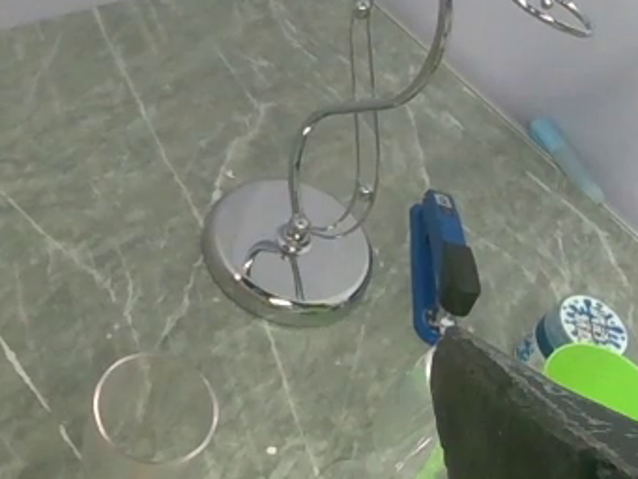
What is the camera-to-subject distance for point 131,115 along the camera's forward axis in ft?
2.42

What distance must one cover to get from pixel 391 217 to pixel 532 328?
15.7 cm

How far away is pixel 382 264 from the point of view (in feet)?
2.38

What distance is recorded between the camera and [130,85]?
30.03 inches

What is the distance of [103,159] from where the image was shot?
2.274 ft

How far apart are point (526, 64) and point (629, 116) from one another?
130 millimetres

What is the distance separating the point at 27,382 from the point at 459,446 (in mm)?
473

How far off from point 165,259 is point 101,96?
194mm

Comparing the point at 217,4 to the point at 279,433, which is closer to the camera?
the point at 279,433

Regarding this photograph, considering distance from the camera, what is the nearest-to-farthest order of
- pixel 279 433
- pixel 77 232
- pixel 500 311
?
1. pixel 279 433
2. pixel 77 232
3. pixel 500 311

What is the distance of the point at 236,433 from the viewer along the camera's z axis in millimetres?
574

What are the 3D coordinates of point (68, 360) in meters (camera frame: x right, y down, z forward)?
(-0.181, 0.087, 0.564)

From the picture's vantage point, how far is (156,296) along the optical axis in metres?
0.62

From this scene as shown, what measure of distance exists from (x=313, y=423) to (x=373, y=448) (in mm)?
48

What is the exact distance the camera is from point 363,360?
25.62 inches

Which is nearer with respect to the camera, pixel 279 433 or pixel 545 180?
pixel 279 433

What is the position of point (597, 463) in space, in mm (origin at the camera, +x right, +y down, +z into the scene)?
(29, 23, 87)

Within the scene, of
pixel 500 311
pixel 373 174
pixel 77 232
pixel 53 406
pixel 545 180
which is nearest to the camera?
pixel 53 406

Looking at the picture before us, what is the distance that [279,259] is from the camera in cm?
66.1

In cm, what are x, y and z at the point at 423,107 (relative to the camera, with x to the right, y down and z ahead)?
(10.9, -14.1, 88.7)

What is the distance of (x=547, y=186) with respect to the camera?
869 millimetres

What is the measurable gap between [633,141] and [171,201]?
502 millimetres

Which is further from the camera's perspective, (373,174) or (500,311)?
(373,174)
